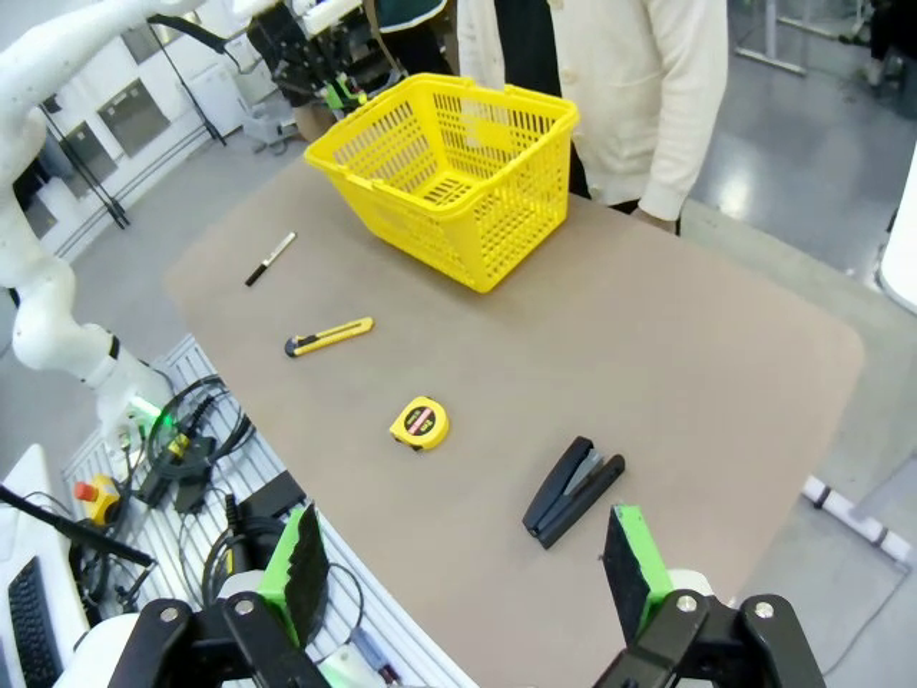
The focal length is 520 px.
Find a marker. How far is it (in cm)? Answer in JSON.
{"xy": [281, 247], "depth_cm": 93.1}
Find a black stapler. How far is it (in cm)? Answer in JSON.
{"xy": [583, 473], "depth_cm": 51.3}
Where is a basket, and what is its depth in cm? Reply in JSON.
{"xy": [450, 165], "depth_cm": 88.8}
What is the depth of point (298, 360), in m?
0.75
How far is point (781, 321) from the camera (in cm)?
56.2
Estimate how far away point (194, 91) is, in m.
3.50
